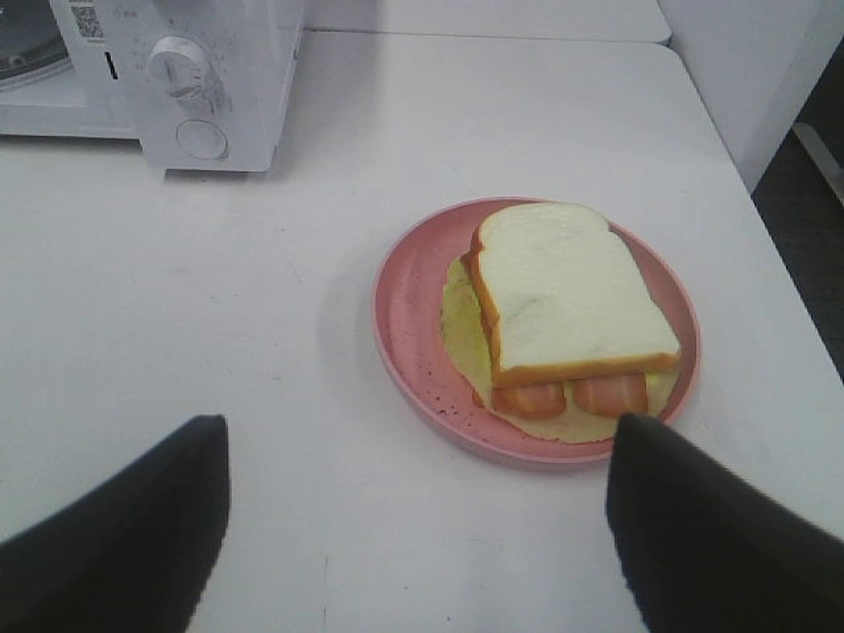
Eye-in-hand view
Question: distance camera the microwave near (199, 79)
Options: 28.0 inches | 6.3 inches | 10.4 inches | 17.0 inches
Answer: 17.0 inches

Question: What would it take, sideways and vertically, for the arm to point at the microwave near (199, 79)?
Options: left: 5.4 inches / up: 1.9 inches | left: 5.4 inches / down: 1.9 inches | right: 5.4 inches / up: 1.9 inches | right: 5.4 inches / down: 1.9 inches
Answer: left: 5.4 inches / up: 1.9 inches

Question: Tell me the along-axis distance from the gripper's tips to the sandwich near (567, 297).
Options: 36.1 inches | 67.1 inches | 10.5 inches | 19.5 inches
Answer: 10.5 inches

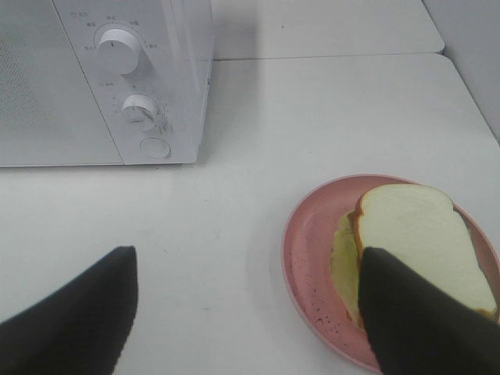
Question: distance camera the sandwich near (414, 243)
Options: 7.0 inches | 14.4 inches
Answer: 14.4 inches

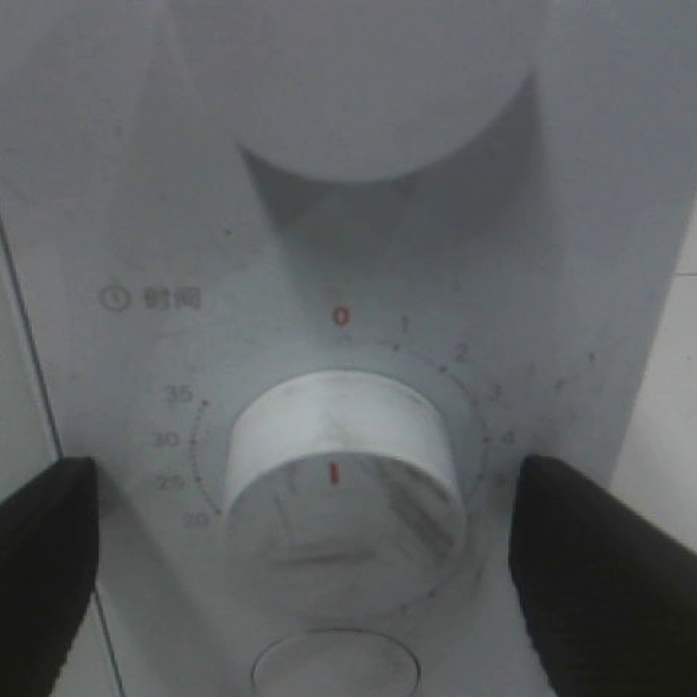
Question: distance camera the small round button
Options: 6.0 inches | 8.7 inches | 2.8 inches | 4.1 inches
Answer: 6.0 inches

